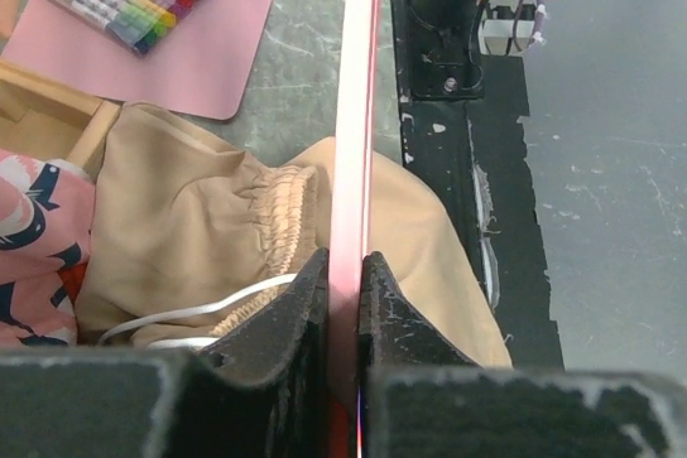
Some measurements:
Is 10 cm more than the distance from the fingertips to the shorts at pixel column 182, row 232? Reply YES or NO.
NO
Forward distance along the tool axis, fingertips to the pink bar at pixel column 352, row 119? Tell me briefly.
Still 1.0 cm.
